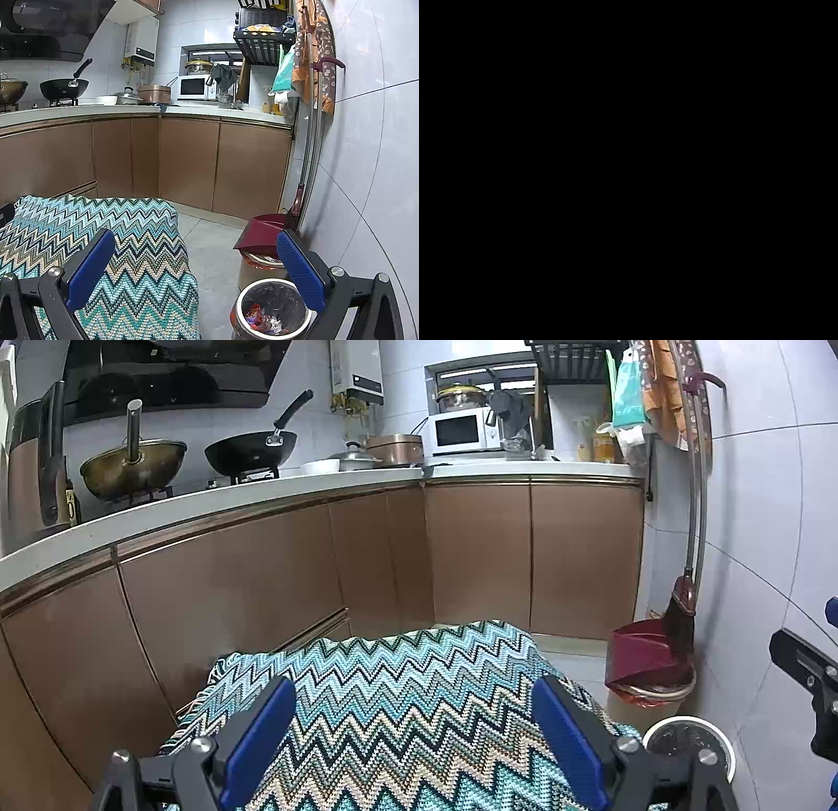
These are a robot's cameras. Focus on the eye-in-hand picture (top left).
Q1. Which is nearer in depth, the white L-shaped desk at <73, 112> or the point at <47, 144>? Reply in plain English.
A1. Of the white L-shaped desk at <73, 112> and the point at <47, 144>, nearest the camera position is the point at <47, 144>.

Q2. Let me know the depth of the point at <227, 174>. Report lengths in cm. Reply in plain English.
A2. The depth of the point at <227, 174> is 126 centimetres.

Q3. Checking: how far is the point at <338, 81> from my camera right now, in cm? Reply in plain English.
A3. The depth of the point at <338, 81> is 58 centimetres.

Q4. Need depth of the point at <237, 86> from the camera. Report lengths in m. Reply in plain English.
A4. From the viewpoint of this photo, the point at <237, 86> is 1.54 metres away.

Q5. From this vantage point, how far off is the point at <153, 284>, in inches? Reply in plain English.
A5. The point at <153, 284> sits 12 inches from the camera.

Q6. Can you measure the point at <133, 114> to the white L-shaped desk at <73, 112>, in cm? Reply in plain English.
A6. The point at <133, 114> and the white L-shaped desk at <73, 112> sit about 43 centimetres from each other.

